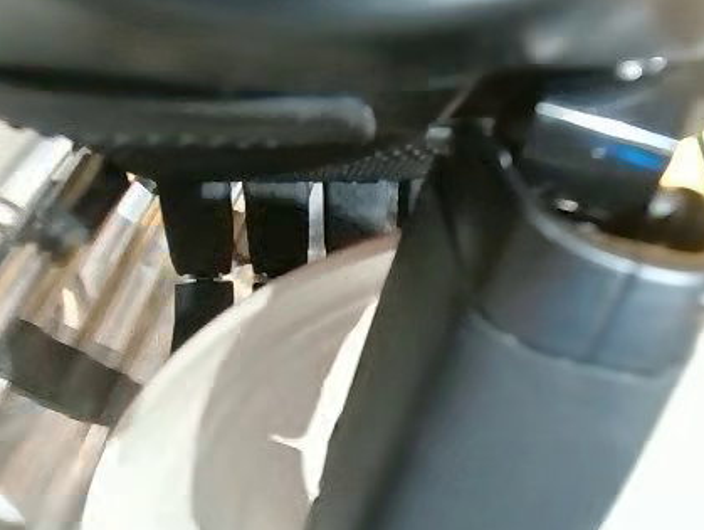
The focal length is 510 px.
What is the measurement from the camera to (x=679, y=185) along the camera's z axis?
64 millimetres

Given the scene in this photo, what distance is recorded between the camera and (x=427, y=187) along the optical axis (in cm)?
6.7

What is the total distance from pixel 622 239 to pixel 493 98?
2.1 centimetres

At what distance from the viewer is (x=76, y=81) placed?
0.051m

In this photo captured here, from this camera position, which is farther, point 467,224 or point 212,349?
point 212,349

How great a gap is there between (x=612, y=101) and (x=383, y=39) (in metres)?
0.027

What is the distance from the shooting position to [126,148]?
64 millimetres

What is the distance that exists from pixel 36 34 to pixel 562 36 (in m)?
0.046

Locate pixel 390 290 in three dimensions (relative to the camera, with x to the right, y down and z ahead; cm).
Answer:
(0.5, 0.3, 6.8)

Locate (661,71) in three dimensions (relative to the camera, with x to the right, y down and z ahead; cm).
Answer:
(3.2, -2.0, 5.7)

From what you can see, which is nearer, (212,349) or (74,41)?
(74,41)

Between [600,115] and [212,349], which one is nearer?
[600,115]

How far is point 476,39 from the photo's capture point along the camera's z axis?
0.159ft

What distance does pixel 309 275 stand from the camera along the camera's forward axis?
0.308 ft

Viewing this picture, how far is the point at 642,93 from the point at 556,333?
0.091ft

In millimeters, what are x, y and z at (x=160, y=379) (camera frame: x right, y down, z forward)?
(-38, 22, 97)

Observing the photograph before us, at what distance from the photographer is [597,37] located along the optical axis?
51 mm

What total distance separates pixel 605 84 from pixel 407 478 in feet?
0.158

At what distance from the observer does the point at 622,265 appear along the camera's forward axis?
5.0 cm

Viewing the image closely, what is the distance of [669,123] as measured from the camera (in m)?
0.059
